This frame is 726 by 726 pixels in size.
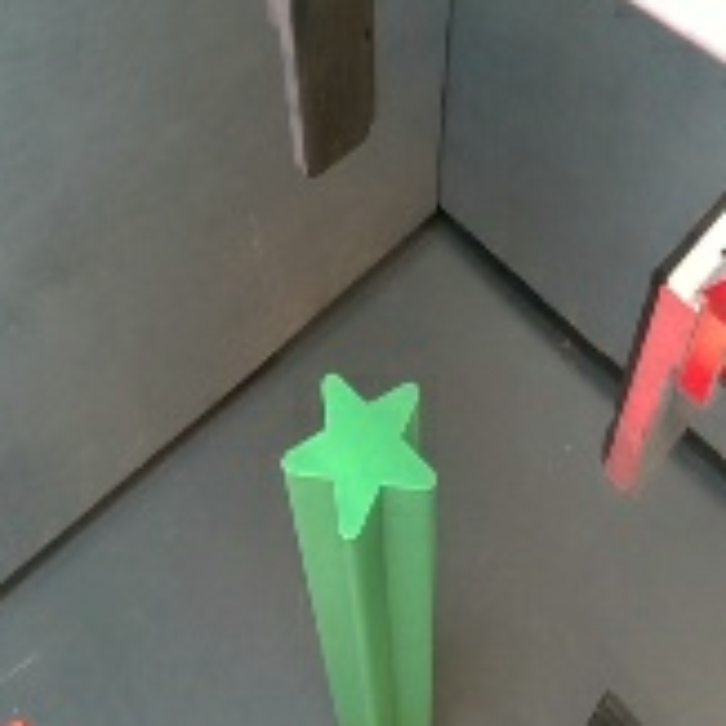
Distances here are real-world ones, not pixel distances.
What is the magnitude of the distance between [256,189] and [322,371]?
0.077 meters

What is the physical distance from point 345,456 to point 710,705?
0.664ft

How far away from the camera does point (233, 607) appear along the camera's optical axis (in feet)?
1.004

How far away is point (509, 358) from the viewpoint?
364 millimetres

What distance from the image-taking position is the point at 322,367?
369 millimetres

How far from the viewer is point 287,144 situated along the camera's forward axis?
371 millimetres

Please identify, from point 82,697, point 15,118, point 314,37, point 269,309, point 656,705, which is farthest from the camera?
point 269,309

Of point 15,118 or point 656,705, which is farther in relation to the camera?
point 15,118

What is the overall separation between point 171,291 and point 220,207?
0.040 meters

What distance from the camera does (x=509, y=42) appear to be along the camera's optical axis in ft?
1.280

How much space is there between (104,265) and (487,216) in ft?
0.660

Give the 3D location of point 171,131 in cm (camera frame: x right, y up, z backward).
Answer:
(-9.0, 8.2, -34.5)

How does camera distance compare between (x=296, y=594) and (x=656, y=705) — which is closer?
(x=656, y=705)

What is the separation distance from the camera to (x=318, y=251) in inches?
14.88

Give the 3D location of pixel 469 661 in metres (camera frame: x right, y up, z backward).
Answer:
(0.045, -0.094, -0.285)

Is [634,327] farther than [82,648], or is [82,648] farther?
[634,327]

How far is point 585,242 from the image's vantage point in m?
0.359

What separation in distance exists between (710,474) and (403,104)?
223mm

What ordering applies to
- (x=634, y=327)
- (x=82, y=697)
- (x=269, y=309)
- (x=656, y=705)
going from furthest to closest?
(x=269, y=309)
(x=634, y=327)
(x=82, y=697)
(x=656, y=705)

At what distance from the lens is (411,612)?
0.186 metres

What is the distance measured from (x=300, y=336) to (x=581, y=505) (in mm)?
161

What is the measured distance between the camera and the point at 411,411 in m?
0.164

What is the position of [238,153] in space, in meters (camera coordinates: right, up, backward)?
(-0.061, 0.078, -0.359)
